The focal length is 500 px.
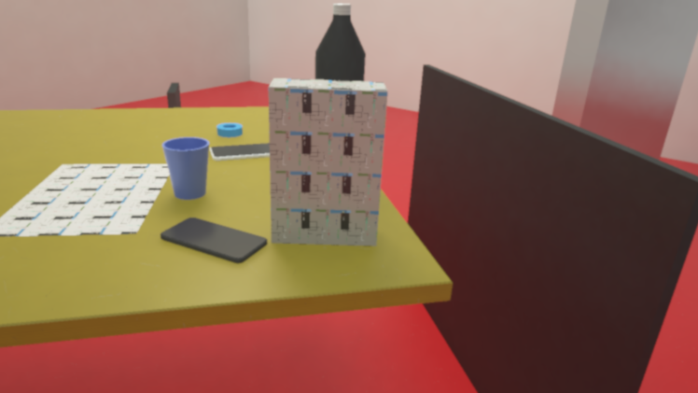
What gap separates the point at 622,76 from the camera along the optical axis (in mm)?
2320

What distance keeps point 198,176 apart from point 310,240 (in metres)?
0.244

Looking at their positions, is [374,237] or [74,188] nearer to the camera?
[374,237]

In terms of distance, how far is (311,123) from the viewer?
0.638 meters

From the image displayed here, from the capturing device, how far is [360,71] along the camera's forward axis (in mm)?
851

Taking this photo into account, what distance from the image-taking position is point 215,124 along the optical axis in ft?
4.132

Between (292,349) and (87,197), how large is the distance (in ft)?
2.580

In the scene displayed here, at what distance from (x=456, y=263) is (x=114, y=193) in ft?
2.950

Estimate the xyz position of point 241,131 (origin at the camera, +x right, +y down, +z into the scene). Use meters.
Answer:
(-0.257, -0.156, 1.180)

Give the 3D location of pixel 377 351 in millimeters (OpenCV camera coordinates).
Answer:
(81, 443, 1425)

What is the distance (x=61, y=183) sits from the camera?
868 millimetres

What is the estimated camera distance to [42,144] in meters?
1.060

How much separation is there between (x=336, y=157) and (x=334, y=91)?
0.086m

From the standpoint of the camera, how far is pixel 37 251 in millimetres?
655

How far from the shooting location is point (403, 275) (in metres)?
0.642

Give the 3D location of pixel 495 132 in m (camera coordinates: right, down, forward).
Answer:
(0.334, -0.148, 1.143)

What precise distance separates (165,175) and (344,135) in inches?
17.39

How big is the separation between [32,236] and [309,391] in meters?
0.808

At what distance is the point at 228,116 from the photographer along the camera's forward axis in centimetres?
134.2
